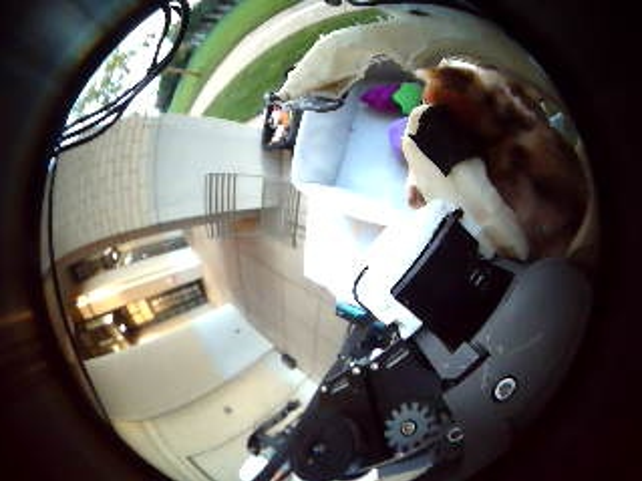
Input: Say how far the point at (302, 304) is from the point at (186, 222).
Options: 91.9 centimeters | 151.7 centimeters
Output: 151.7 centimeters
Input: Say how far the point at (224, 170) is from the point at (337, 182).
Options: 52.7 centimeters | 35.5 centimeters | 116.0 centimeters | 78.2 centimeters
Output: 116.0 centimeters
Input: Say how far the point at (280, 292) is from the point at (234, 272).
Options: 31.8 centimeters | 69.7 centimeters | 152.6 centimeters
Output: 152.6 centimeters
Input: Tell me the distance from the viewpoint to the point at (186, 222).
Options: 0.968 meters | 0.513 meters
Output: 0.968 meters
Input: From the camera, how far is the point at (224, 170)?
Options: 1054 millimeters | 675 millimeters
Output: 1054 millimeters
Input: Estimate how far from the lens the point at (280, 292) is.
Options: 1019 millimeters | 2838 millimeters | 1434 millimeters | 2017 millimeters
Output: 2017 millimeters
